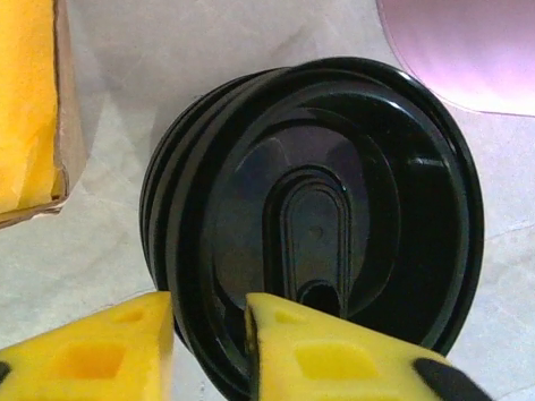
How far away does the black lid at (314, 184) sit from the point where this was shot?
(1) 127 millimetres
(2) 209 millimetres
1
What's the planar correction from the current tool axis to the black lid?
(1) right 30 millimetres / up 7 millimetres
(2) left 30 millimetres / up 7 millimetres
1
